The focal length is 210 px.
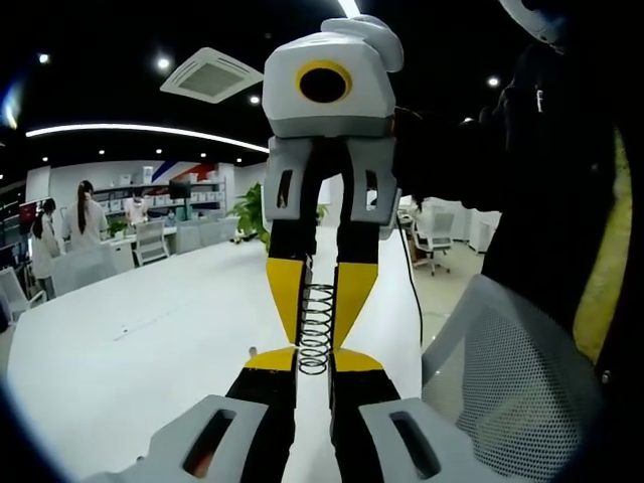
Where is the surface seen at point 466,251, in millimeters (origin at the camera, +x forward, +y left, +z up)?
(3975, -3361, -19)

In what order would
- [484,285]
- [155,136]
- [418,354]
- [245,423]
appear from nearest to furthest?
[245,423]
[484,285]
[418,354]
[155,136]

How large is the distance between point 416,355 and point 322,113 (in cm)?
36.5

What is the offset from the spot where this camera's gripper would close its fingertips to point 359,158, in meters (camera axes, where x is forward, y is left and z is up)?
(0.005, -0.022, 0.115)

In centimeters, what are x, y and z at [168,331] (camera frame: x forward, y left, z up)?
(35.9, 33.0, -17.9)

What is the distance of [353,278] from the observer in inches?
4.15

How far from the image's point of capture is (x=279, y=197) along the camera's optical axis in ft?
0.40

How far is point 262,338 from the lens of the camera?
0.38 meters

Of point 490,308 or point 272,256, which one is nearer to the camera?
point 272,256

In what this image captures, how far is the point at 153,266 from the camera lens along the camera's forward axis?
0.84m

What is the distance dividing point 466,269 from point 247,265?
3443mm

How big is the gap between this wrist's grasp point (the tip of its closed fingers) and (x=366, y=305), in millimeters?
407

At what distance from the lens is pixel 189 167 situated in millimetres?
5317

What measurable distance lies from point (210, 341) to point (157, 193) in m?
5.78

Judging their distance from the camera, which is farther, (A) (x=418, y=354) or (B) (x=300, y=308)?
(A) (x=418, y=354)

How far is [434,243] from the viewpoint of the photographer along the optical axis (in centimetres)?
255.5

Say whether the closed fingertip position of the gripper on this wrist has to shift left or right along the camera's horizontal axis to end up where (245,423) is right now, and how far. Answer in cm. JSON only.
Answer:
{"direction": "left", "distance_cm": 2.5}

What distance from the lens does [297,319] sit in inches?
4.20

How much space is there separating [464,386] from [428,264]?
3.46 m

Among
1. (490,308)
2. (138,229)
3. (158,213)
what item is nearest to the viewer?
(490,308)

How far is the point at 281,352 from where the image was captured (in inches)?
3.74

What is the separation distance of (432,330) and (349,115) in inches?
75.07

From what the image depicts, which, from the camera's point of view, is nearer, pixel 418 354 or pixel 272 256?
pixel 272 256

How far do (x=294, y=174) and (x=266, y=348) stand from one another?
324 mm

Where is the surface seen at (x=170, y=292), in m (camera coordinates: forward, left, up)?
(0.561, 0.480, -0.137)

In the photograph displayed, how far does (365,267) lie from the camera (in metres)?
0.11

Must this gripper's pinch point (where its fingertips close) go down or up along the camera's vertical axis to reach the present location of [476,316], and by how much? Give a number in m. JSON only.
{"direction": "down", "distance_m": 0.033}
